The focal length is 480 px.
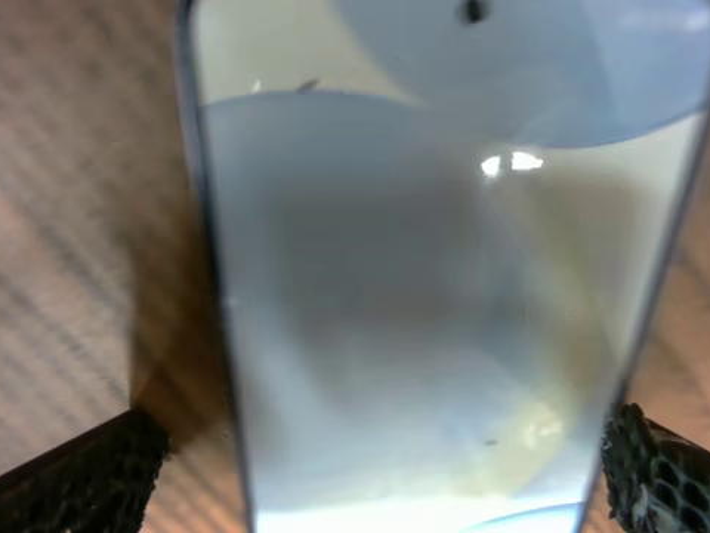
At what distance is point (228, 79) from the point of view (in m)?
0.072

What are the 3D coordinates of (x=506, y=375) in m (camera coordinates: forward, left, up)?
(0.093, -0.030, -0.021)

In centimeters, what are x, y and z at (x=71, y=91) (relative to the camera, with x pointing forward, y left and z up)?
(7.2, 4.1, 2.5)

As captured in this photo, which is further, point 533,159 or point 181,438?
point 181,438

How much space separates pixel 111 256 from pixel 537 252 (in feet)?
0.239

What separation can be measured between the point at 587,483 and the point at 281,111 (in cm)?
10.3

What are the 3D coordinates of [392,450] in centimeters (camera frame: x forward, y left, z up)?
(10.0, -0.8, -3.9)

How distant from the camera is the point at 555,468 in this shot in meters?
0.103

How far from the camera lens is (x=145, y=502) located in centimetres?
9.6

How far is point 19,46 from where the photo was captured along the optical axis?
6.9 centimetres

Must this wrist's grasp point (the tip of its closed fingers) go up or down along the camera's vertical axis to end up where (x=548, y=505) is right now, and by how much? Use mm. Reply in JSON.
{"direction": "down", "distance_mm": 21}

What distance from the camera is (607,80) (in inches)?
2.84

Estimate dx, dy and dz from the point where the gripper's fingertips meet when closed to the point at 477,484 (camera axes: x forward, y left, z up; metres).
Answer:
(0.009, -0.021, -0.015)

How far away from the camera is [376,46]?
0.229ft

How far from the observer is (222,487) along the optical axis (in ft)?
0.352

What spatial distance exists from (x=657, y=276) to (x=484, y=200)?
0.040m

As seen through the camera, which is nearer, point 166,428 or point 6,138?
point 6,138

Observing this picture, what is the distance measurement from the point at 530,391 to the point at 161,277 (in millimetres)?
73

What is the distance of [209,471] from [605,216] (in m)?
0.095

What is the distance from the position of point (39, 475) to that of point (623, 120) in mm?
103

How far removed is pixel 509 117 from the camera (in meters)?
0.074

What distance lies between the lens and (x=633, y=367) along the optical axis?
0.098 metres

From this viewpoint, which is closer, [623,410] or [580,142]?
[580,142]

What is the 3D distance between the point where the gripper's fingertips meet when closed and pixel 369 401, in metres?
0.008

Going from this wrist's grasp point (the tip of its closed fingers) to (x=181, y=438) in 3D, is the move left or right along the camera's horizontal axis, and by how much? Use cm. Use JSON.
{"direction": "left", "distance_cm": 4.1}
